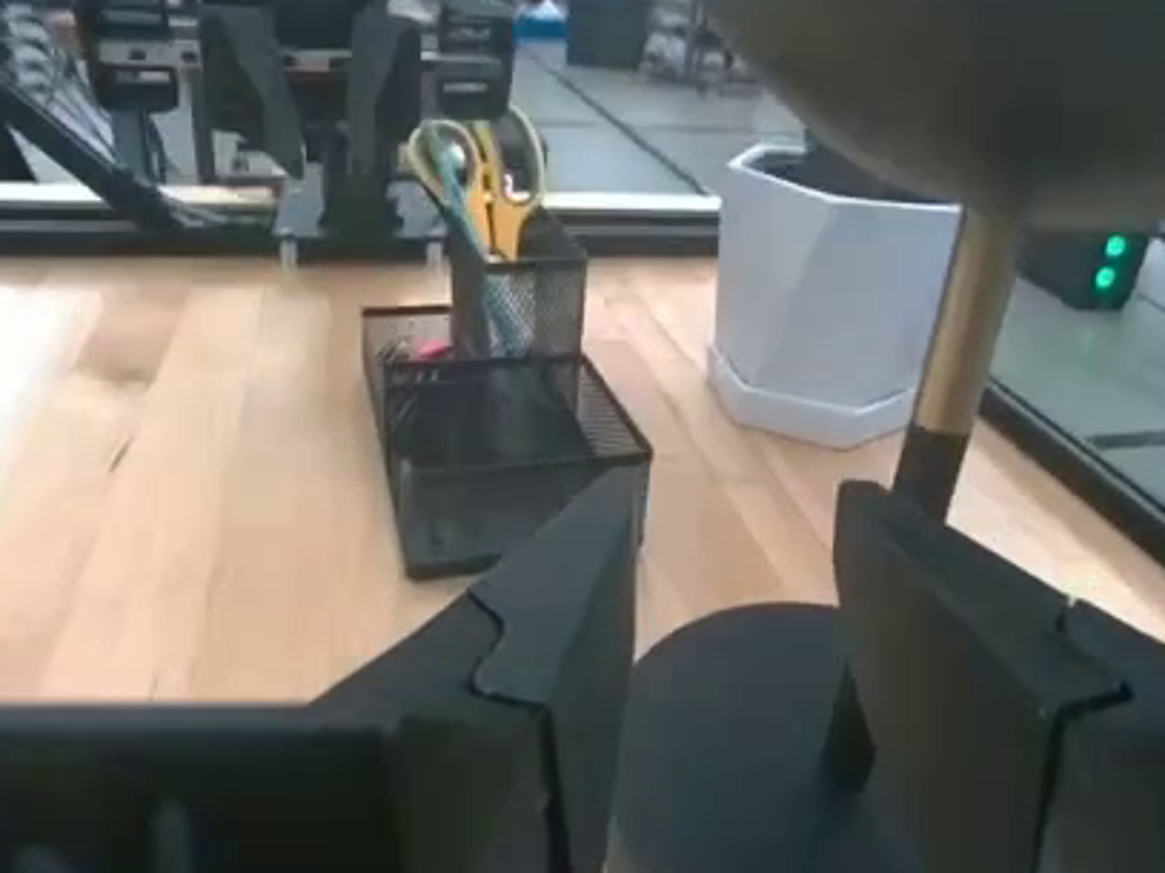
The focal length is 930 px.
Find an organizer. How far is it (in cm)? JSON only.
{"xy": [499, 430], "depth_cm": 47.7}
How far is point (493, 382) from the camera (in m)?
0.504
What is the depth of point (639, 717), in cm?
31.4
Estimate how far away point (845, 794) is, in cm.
28.3
